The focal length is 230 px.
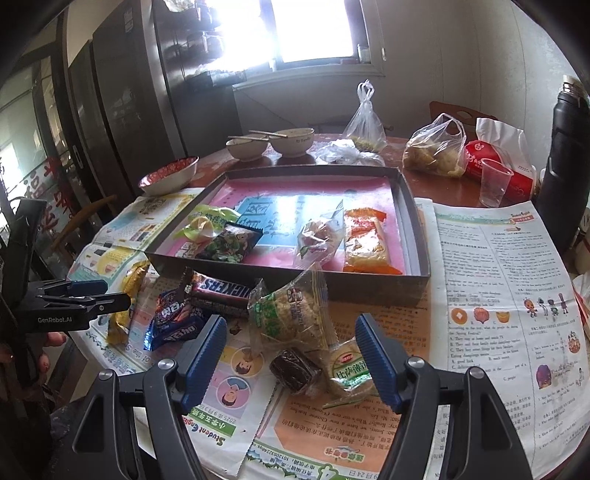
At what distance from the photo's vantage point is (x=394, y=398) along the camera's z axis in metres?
0.063

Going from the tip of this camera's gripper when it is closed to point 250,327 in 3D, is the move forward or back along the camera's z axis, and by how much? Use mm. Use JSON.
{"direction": "forward", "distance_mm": 31}

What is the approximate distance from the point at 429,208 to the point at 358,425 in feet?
0.934

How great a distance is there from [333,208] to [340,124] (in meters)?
1.133

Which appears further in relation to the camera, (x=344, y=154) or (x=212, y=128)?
(x=212, y=128)

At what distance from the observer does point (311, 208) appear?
29.7cm

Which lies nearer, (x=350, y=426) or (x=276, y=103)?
(x=350, y=426)

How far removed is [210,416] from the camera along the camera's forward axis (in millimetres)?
131

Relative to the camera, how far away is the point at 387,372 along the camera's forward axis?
72 mm

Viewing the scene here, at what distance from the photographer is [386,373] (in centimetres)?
7.3

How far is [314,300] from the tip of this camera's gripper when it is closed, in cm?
3.2

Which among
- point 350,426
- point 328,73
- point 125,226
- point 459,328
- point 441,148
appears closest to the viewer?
point 350,426

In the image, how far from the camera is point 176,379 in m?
0.067

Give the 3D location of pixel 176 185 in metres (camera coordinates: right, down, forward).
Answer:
(-0.268, -0.167, 0.456)

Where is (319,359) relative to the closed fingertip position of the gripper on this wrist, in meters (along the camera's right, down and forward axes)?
(0.016, 0.031, 0.011)

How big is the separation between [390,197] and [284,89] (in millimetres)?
1231

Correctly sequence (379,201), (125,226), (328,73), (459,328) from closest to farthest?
(459,328), (379,201), (125,226), (328,73)

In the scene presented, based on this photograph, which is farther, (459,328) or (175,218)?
(175,218)

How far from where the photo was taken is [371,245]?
0.191m

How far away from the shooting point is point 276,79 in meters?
1.039

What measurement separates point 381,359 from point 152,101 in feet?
3.608

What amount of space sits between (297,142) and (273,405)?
497 millimetres

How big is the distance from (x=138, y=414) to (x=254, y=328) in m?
0.136

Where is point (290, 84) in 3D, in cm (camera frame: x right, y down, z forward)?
(-1.6, -102.8, 105.1)

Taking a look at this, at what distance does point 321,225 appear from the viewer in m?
0.209

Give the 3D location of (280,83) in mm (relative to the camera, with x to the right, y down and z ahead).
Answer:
(-76, -1043, 1054)

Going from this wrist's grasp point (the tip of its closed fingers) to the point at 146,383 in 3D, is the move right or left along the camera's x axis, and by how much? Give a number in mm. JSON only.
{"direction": "left", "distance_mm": 53}
